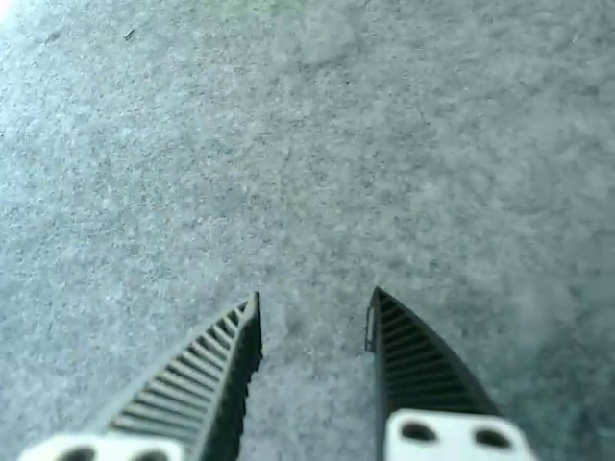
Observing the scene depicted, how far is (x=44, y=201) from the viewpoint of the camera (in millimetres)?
219

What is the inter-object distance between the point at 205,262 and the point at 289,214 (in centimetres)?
4.0

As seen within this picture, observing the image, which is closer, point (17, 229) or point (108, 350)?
point (108, 350)

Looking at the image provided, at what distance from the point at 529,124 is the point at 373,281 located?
8.1cm

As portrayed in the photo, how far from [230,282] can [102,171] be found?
96mm

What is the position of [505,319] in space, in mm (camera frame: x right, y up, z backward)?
(63, -27, -137)

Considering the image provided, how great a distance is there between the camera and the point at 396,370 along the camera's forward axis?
92 millimetres

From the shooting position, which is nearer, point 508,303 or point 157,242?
point 508,303

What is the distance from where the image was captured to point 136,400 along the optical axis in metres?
0.086

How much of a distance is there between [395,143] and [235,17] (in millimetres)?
116

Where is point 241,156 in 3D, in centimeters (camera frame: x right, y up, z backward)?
(-2.8, 3.4, -19.1)

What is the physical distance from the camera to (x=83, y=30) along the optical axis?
25.9 centimetres

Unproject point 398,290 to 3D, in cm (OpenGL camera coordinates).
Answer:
(3.2, -2.0, -15.0)

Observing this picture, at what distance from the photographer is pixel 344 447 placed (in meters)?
0.138

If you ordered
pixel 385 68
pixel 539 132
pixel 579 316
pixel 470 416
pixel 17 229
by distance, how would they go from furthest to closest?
pixel 17 229
pixel 385 68
pixel 539 132
pixel 579 316
pixel 470 416

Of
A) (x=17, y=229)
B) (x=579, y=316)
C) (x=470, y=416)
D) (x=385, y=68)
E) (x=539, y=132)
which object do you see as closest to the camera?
(x=470, y=416)

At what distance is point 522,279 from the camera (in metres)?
0.140

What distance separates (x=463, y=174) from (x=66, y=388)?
0.579 feet

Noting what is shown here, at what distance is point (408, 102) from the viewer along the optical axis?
0.177 metres

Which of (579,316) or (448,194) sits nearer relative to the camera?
(579,316)

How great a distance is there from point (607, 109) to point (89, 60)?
0.831ft

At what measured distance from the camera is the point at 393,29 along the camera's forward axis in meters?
0.192

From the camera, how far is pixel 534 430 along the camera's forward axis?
0.126 m
